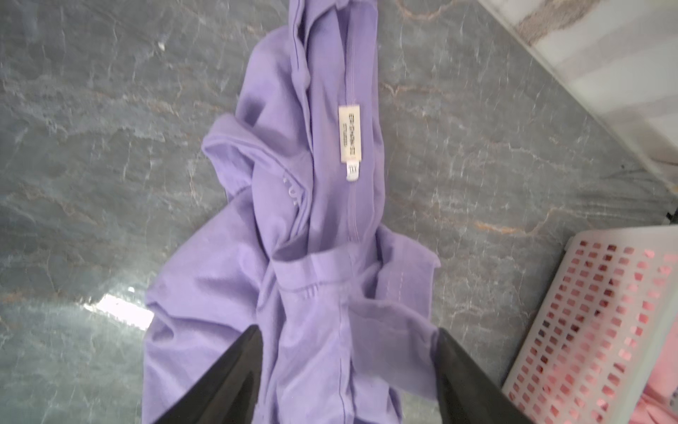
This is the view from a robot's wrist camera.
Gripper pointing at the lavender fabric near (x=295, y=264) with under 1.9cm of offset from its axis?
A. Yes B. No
B

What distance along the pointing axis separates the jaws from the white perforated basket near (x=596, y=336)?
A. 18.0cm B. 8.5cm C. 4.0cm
B

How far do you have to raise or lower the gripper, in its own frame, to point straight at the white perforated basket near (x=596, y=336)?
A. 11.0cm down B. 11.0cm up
A

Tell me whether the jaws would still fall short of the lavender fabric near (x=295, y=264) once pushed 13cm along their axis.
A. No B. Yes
A

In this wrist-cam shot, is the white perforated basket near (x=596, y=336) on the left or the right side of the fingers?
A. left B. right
B

